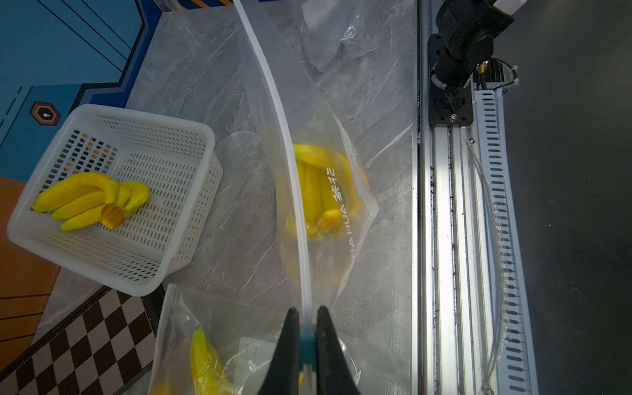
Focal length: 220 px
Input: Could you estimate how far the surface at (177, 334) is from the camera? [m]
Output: I'd say 0.382 m.
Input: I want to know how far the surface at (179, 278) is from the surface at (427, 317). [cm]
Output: About 43.2 cm.
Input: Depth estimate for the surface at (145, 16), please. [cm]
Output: Roughly 65.3 cm from the viewpoint.
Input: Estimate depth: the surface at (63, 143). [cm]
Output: 43.8 cm from the camera.
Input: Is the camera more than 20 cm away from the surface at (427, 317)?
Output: yes
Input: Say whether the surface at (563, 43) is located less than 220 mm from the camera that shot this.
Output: no
